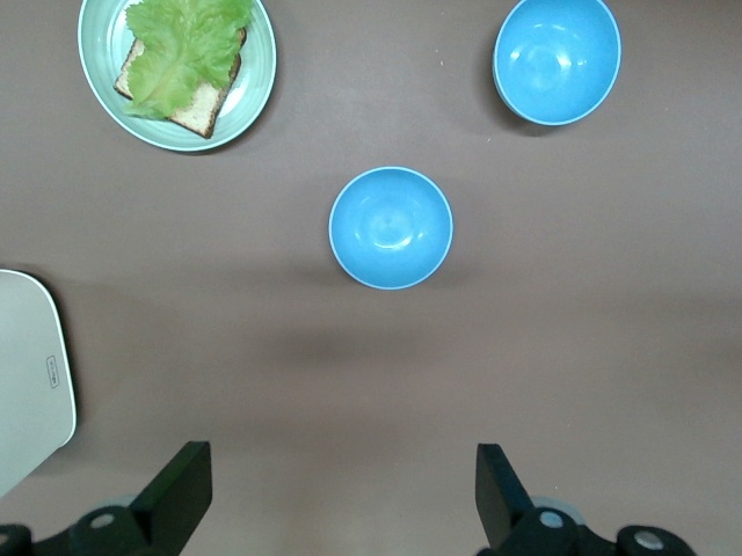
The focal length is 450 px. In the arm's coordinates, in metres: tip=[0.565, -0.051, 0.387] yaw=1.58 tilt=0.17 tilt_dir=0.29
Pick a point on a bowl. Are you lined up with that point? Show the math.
Bowl: pixel (390, 217)
Where the gripper would land: (350, 259)
Gap right in the image ≈ 0.047 m
Gap up in the image ≈ 0.045 m
Image right, in the arm's axes = (cos(yaw), sin(yaw)) = (cos(1.58), sin(1.58)) = (-0.009, 1.000)
Image up, in the arm's axes = (-sin(yaw), cos(yaw)) = (-1.000, -0.009)
Move = gap right × image right + gap up × image up = 0.047 × (-0.009, 1.000) + 0.045 × (-1.000, -0.009) = (-0.045, 0.047) m
Target = tip + move = (0.565, -0.051) + (-0.045, 0.047) = (0.520, -0.004) m
Length of the move = √((-0.045)² + 0.047²) = 0.065 m
Lined up (within 0.02 m)? 0.065 ≥ 0.02, so no
